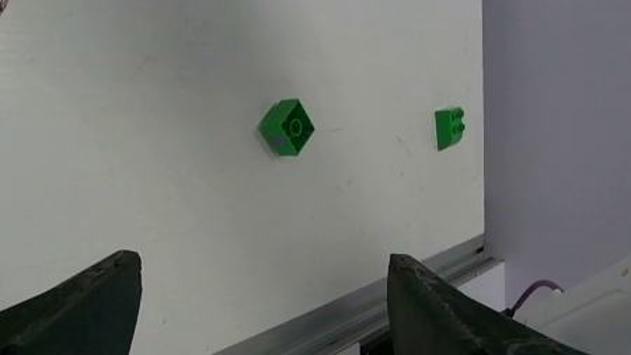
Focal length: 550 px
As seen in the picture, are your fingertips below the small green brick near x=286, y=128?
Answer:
Yes.
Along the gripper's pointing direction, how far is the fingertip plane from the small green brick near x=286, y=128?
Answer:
230 mm.
